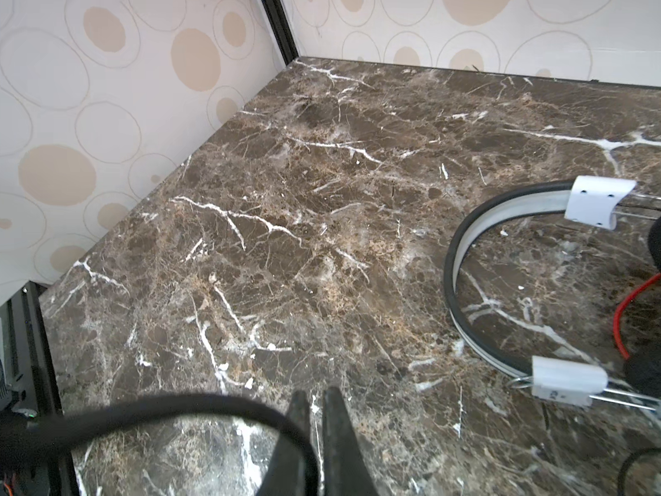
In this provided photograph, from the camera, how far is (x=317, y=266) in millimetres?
334

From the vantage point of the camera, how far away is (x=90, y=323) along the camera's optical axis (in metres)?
0.40

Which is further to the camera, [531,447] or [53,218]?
[53,218]

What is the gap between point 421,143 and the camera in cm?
39.0

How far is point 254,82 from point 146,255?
47.5 centimetres

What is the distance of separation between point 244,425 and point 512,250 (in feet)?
0.99

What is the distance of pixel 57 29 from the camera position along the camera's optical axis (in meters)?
0.41

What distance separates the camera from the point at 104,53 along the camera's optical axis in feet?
1.51

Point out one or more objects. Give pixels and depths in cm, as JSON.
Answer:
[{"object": "white headset", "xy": [595, 199], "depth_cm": 23.3}]

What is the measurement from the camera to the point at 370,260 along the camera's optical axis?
0.32 metres

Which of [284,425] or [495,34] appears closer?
[284,425]

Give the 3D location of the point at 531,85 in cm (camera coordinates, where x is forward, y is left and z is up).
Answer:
(38.6, -27.0, 20.5)

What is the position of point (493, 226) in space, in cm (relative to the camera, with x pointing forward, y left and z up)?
(29.2, -16.5, 2.0)

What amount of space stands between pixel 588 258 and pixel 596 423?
0.13 metres

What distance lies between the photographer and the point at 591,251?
10.24 inches

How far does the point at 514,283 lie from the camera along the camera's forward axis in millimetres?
264

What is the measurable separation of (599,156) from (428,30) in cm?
32.6

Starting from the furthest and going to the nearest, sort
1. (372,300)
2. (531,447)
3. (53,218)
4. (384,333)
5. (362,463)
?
(53,218) → (372,300) → (384,333) → (531,447) → (362,463)
